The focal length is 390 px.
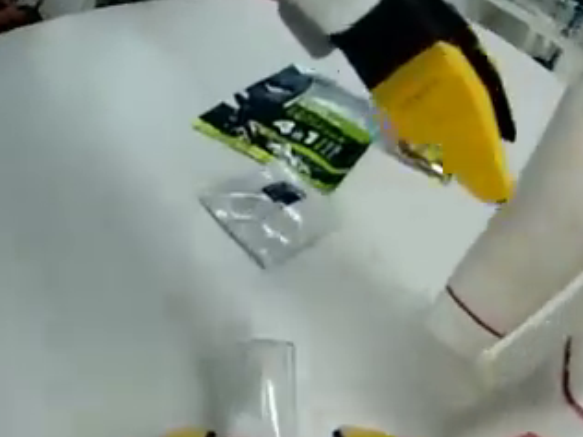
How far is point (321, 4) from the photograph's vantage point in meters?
0.099

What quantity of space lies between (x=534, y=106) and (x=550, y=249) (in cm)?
52.3

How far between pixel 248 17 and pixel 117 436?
19.21 inches

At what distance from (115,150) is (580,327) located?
0.273 m

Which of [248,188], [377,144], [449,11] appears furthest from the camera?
[377,144]

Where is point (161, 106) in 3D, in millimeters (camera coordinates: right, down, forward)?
(-99, -89, 279)

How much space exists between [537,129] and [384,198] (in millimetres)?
349

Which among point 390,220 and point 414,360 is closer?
point 414,360

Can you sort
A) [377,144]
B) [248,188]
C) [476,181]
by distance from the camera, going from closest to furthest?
[476,181], [248,188], [377,144]

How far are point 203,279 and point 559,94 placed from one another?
844mm

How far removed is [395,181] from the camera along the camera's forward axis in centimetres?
27.1

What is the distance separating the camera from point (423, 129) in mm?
111

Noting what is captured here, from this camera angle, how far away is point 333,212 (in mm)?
234

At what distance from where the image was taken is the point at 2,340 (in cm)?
13.5

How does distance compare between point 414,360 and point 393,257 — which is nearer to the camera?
point 414,360

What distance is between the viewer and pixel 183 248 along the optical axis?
193mm

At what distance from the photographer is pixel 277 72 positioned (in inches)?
13.65

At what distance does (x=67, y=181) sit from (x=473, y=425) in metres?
0.250

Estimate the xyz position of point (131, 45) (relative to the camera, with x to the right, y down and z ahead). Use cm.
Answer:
(-16.3, -18.5, 35.2)

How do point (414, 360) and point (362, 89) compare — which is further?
point (362, 89)

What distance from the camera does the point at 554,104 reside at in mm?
584

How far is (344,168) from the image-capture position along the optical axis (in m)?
0.264

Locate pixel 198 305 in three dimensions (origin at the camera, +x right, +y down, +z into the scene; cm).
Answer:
(-4.3, 4.0, 17.3)
